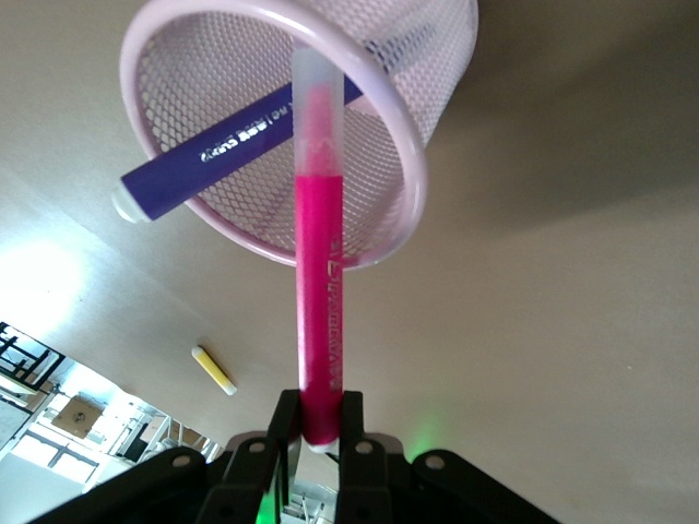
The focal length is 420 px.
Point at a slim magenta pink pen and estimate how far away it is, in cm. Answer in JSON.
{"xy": [320, 274], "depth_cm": 11.8}
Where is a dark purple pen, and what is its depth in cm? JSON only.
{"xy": [235, 149], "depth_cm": 12.5}
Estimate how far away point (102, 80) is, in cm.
25.7
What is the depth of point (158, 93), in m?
0.124
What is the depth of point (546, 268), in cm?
23.6
